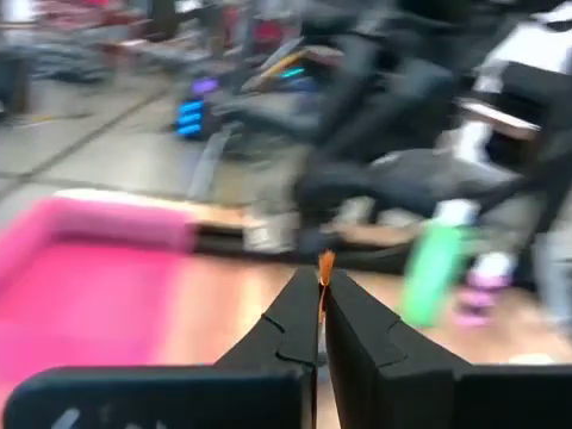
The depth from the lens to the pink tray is 46 centimeters.
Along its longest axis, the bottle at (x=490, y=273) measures 11 centimeters.
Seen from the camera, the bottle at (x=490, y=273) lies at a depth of 49 centimeters.
